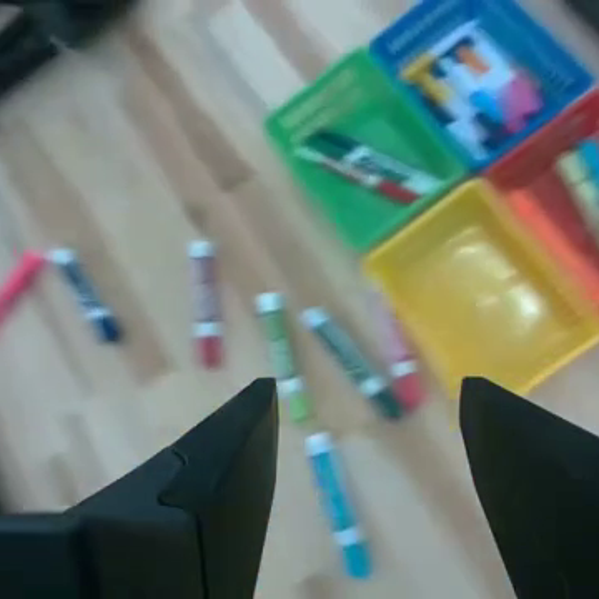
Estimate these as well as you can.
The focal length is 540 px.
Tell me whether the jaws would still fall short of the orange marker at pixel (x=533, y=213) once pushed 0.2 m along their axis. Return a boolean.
true

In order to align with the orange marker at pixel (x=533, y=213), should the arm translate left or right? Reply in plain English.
With respect to the fingers, the orange marker at pixel (x=533, y=213) is located on the right.

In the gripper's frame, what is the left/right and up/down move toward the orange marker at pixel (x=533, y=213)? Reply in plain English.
The alignment correction needed for the orange marker at pixel (x=533, y=213) in gripper coordinates is 0.170 m to the right and 0.033 m down.

